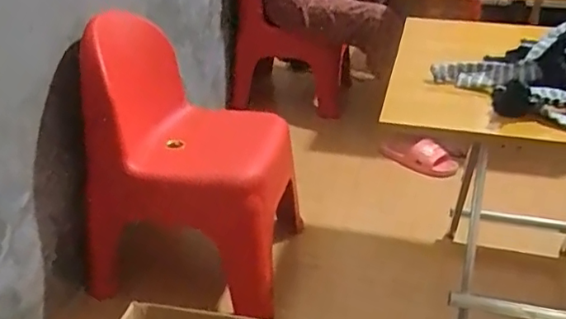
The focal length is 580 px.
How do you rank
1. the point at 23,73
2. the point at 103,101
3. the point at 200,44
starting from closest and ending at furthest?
the point at 23,73
the point at 103,101
the point at 200,44

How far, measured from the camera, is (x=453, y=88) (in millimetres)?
936

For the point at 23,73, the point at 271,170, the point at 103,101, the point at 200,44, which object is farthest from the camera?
the point at 200,44

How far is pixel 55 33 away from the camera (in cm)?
99.5

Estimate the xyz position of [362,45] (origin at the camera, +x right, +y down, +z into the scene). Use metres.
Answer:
(0.235, -0.335, 1.723)

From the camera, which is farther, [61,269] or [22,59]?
[61,269]

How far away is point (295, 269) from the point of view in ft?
4.276

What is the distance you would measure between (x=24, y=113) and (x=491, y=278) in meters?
1.000

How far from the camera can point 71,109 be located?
1.054m

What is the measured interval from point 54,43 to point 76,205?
0.308 metres

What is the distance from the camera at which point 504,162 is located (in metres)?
1.634

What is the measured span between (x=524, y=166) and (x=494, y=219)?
1.172ft

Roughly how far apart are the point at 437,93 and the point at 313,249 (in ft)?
1.706

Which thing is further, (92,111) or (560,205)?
(560,205)

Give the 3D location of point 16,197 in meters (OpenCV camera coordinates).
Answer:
(-0.438, 0.062, 0.948)

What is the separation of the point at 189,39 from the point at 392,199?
28.87 inches

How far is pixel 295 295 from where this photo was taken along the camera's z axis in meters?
1.265

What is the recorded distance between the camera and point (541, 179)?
5.259 feet

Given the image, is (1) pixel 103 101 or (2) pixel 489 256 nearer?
(1) pixel 103 101

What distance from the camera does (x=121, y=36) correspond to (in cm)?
109.1

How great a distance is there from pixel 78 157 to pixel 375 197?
0.948 meters

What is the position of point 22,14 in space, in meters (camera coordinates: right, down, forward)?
(-0.414, -0.230, 0.917)

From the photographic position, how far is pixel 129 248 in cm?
114.0
